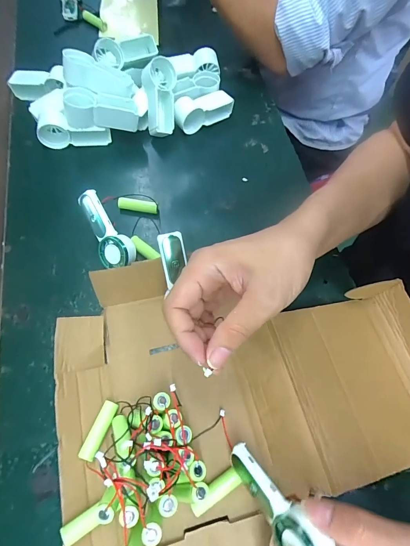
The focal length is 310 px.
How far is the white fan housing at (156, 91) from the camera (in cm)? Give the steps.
Endpoints: (158, 56), (158, 137)
True size ≈ 11.2 cm
Size in pixels = 137 - 56 = 81 px
Distance from the camera = focal length × true size / size in pixels = 310 × 11.2 / 81 = 42.9 cm
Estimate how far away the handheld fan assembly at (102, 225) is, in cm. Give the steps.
Endpoints: (92, 189), (123, 266)
True size ≈ 9.2 cm
Size in pixels = √((123 - 92)² + (266 - 189)²) = 83 px
Distance from the camera = focal length × true size / size in pixels = 310 × 9.2 / 83 = 34.4 cm
